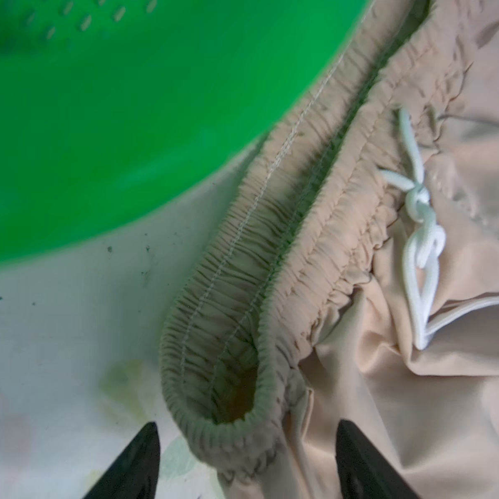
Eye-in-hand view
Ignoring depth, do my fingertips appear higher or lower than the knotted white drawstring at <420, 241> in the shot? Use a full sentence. The fingertips are lower in the shot.
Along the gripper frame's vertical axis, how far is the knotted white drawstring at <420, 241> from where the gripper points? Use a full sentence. The up/down move of the end effector in its own frame that lines it up with the knotted white drawstring at <420, 241> is 39 mm up.
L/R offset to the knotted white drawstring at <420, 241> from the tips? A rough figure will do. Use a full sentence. Relative to the jaws, the side-to-side position of the knotted white drawstring at <420, 241> is 85 mm right.
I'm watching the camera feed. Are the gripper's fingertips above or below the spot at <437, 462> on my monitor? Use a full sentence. In the photo, the gripper's fingertips are above the spot at <437, 462>.
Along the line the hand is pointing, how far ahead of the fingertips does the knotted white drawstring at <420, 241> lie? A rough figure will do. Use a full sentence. The knotted white drawstring at <420, 241> lies ahead of the gripper tips, along the gripper axis, by 64 mm.
